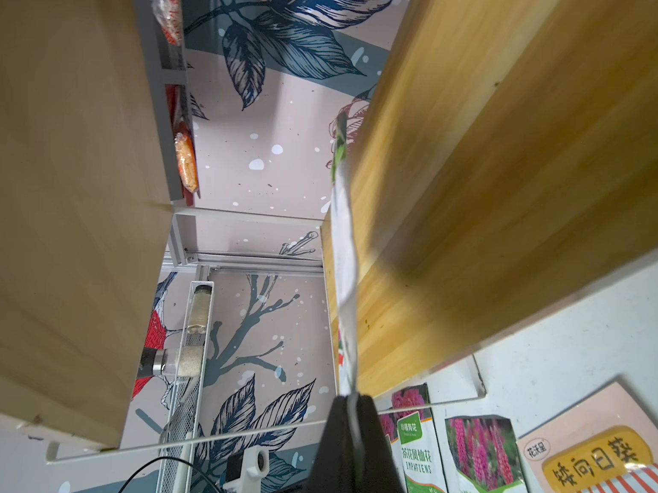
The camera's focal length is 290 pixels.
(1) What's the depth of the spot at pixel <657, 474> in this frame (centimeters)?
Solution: I'd estimate 16.6 centimeters.
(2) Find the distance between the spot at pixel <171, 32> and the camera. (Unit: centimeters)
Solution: Somewhere near 26.8 centimeters.
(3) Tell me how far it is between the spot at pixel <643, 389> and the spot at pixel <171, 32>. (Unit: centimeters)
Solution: Somewhere around 45.0 centimeters.
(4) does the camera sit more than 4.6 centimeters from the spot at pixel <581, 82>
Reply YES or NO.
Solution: YES.
